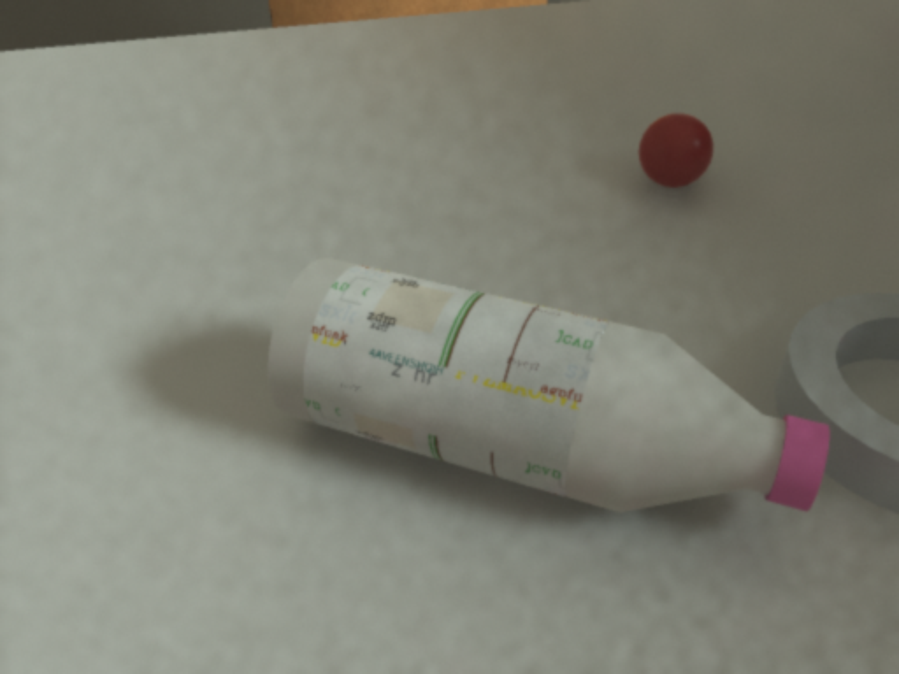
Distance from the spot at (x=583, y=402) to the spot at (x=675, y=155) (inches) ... 9.6
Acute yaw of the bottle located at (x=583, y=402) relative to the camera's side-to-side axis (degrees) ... 22
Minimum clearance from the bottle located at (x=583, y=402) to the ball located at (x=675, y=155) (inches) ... 7.4
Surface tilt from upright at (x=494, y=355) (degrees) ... 61
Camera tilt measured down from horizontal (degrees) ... 40
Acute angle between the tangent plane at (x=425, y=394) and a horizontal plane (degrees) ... 62
